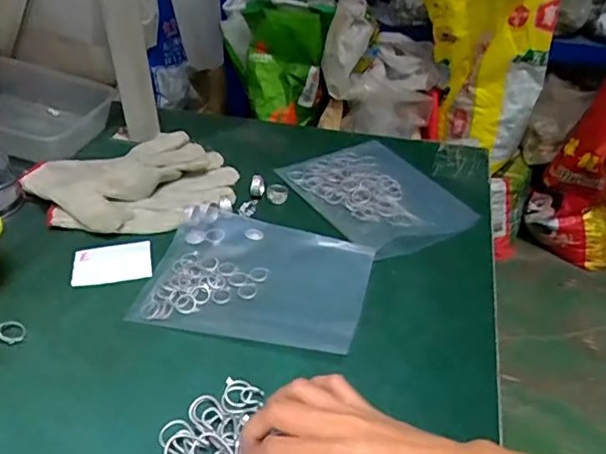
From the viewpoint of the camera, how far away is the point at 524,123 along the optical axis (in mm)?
1493

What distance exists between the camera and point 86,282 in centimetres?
49.8

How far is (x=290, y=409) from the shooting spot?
30.4 cm

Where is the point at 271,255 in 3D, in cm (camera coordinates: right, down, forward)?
(-3.1, 2.9, 52.4)

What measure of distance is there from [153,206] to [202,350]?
20.3 centimetres

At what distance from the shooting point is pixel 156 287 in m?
0.490

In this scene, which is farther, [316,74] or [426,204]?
[316,74]

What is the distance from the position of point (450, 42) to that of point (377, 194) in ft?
3.711

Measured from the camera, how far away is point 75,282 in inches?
19.58

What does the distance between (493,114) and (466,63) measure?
192 mm

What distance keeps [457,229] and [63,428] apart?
1.311ft

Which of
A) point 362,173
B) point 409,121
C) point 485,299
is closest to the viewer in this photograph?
point 485,299

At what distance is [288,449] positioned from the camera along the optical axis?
0.280 metres

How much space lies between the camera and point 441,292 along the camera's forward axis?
1.619 feet

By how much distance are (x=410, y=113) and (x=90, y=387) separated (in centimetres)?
134.6

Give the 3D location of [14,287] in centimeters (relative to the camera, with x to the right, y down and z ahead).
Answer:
(-27.0, 5.7, 49.2)

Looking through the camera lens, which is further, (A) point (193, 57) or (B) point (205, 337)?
(A) point (193, 57)

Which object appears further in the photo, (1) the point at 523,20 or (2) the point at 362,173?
(1) the point at 523,20

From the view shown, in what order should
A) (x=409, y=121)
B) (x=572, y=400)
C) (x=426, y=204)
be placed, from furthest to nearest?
(x=409, y=121)
(x=572, y=400)
(x=426, y=204)

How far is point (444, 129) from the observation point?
1570 millimetres

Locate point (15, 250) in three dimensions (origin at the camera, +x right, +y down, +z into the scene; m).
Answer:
(-0.291, 0.024, 0.531)

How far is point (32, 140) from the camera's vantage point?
626mm

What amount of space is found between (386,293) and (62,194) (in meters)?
0.353
